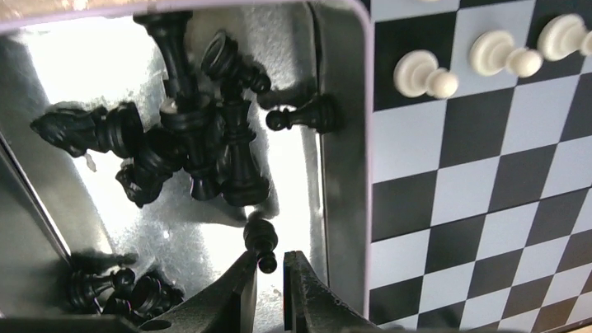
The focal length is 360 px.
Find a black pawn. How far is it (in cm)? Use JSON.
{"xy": [260, 236], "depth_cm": 15.3}
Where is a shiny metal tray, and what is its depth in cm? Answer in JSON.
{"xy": [88, 61], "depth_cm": 11.4}
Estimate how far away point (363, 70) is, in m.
0.091
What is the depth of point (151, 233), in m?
0.153
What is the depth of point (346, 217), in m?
0.141
